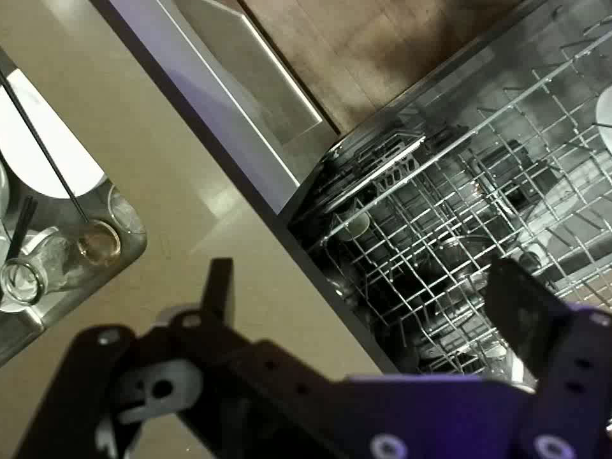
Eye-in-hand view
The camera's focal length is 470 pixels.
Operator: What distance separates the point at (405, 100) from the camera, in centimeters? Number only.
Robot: 103.2
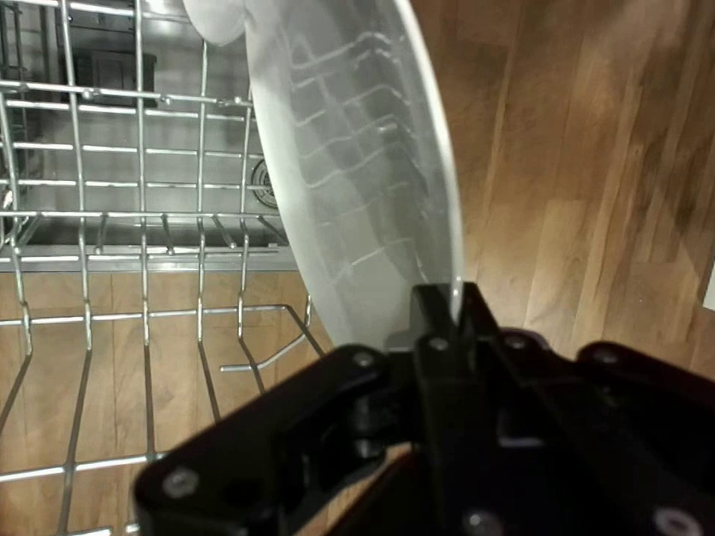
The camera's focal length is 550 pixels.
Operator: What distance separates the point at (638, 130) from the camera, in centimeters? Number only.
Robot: 126.4
